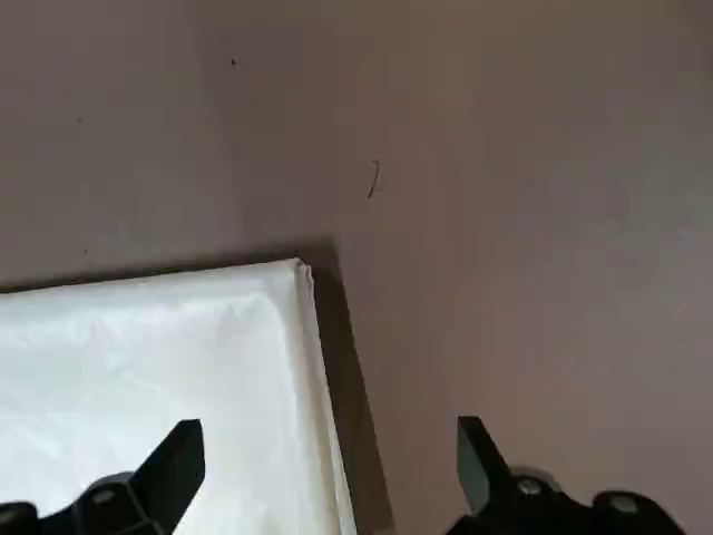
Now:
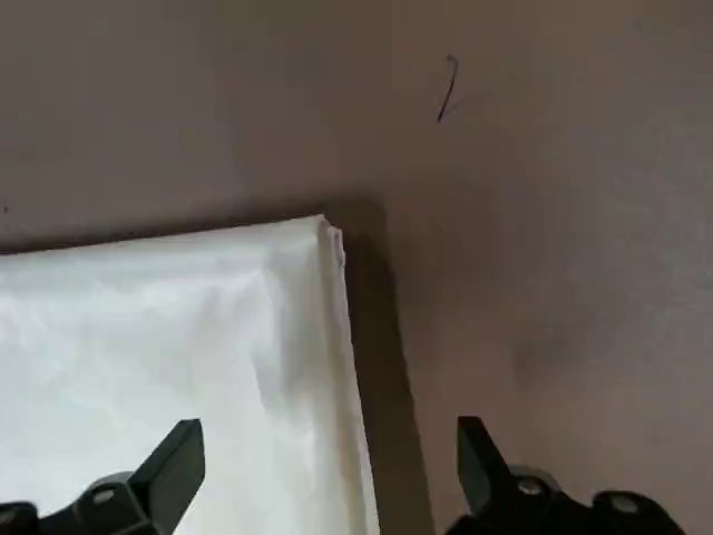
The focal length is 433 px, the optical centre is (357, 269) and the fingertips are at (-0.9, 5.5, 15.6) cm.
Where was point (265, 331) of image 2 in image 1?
[262, 339]
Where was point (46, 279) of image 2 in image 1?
[116, 299]
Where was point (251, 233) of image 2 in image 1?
[251, 269]
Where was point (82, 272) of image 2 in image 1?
[142, 295]
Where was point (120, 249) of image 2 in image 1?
[168, 279]
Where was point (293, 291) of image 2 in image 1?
[280, 308]
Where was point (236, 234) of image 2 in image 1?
[241, 270]
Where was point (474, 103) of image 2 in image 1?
[392, 188]
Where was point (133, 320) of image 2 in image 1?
[174, 328]
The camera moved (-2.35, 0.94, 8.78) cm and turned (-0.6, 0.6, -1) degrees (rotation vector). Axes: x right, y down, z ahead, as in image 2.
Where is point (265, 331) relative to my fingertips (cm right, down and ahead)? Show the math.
Match in image 1: (262, 339)
Lens distortion: small
With the camera's turn undone = (262, 339) rotated by (0.6, -0.6, 1) degrees = (256, 333)
Disparity in x = 256 - 265 = -9 px, too small to triangulate
Depth ≈ 16.5 cm
Right of the camera = (x - centre x) · depth / focal length = (265 - 357) · 16.5 / 433 = -3.5 cm
Down from the camera = (y - centre y) · depth / focal length = (331 - 269) · 16.5 / 433 = 2.4 cm
Offset = (right, down, depth) - fingertips = (-3.5, 2.4, 16.5) - (-0.9, 5.5, 15.6) = (-2.6, -3.1, 0.9) cm
Between the fingers? no
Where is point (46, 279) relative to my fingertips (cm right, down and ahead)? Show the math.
Match in image 1: (116, 299)
Lens distortion: small
With the camera's turn undone = (116, 299) rotated by (0.6, -0.6, 1) degrees = (110, 290)
Disparity in x = 110 - 46 = 64 px
Pixels from centre = 110 - 357 = -247 px
Depth = (focal length · move right - pixels from centre · move ahead) / disparity = (433 · (-2.35) - (-247) · 8.78) / 64 = (-1017.55 - (-2168.66)) / 64 = 1151.11 / 64 = 18.0 cm
Right of the camera ≈ -13.1 cm
Down from the camera ≈ 0.4 cm
Offset = (right, down, depth) - fingertips = (-13.1, 0.4, 18.0) - (-0.9, 5.5, 15.6) = (-12.2, -5.1, 2.4) cm
Between the fingers? no
